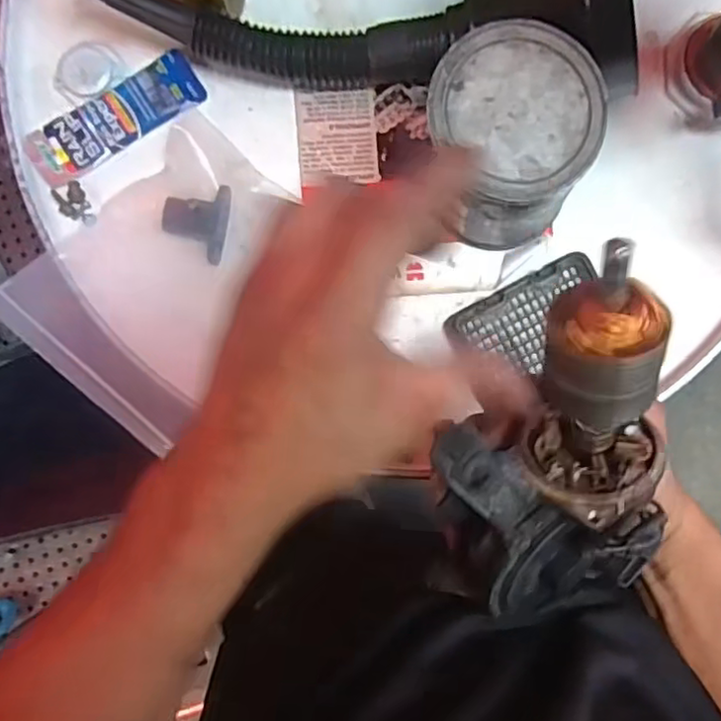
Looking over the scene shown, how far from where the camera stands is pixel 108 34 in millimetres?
528

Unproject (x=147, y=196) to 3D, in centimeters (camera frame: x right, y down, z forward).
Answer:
(-14.7, -11.2, 49.1)

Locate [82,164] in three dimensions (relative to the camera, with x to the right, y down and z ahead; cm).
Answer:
(-19.3, -13.4, 49.9)

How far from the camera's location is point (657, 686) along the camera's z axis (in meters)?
0.272

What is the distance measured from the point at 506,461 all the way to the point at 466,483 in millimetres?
24

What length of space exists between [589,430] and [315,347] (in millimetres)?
118

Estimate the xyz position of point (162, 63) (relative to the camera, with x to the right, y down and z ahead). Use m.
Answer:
(-0.135, -0.206, 0.501)

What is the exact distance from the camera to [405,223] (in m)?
0.218

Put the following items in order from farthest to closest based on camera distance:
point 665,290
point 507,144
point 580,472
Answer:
1. point 665,290
2. point 507,144
3. point 580,472

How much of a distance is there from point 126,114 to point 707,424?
1.230m

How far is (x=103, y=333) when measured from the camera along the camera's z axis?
47.0cm

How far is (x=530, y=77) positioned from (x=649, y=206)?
15.1cm

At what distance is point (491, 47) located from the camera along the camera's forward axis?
0.393 m

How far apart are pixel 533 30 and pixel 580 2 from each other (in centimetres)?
2.9

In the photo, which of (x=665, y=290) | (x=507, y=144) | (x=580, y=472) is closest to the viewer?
(x=580, y=472)

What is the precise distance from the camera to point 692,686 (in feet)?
0.928

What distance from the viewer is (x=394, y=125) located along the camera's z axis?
49.2cm

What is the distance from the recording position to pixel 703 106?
464 mm

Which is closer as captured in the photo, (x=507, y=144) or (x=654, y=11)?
(x=507, y=144)

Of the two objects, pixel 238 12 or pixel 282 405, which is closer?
pixel 282 405

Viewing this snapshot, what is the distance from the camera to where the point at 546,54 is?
390mm

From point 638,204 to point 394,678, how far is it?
38.2 cm

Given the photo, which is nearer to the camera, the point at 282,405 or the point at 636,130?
the point at 282,405
